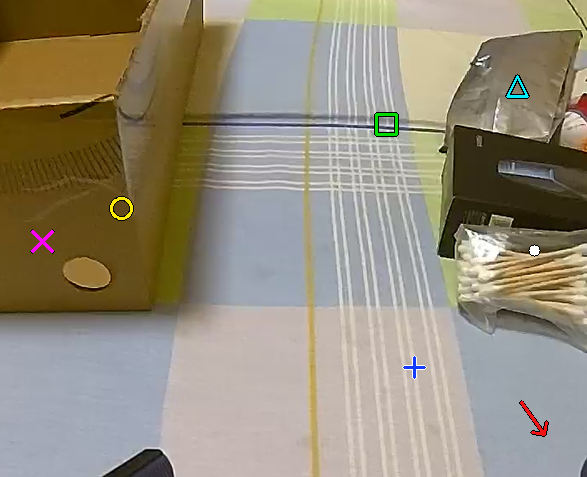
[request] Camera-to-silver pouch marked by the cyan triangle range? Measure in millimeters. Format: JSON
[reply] {"answer_mm": 433}
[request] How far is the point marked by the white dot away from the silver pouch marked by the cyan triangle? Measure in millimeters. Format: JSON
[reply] {"answer_mm": 160}
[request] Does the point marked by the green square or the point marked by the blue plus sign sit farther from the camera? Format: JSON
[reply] {"answer": "point marked by the green square"}
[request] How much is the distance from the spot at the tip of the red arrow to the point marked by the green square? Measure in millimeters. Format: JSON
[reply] {"answer_mm": 259}
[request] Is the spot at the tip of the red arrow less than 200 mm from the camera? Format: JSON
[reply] {"answer": false}
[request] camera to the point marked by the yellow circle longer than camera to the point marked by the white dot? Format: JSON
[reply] {"answer": false}
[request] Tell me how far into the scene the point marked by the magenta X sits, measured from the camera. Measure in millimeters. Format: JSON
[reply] {"answer_mm": 267}
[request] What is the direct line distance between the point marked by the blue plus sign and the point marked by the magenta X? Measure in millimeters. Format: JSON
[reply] {"answer_mm": 192}
